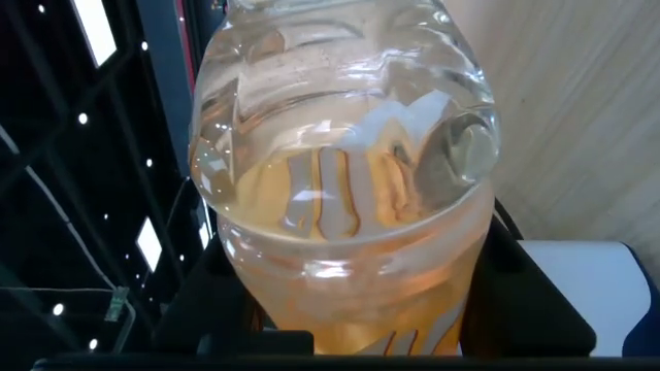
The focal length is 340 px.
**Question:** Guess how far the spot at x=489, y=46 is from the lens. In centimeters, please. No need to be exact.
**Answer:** 27

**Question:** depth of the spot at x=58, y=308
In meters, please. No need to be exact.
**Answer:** 2.96

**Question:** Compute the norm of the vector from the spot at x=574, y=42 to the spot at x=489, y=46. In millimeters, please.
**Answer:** 91

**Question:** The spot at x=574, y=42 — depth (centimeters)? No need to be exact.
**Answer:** 19

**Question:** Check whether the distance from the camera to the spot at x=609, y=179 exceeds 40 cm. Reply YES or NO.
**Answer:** NO

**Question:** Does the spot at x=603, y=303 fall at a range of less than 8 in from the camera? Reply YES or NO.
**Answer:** YES

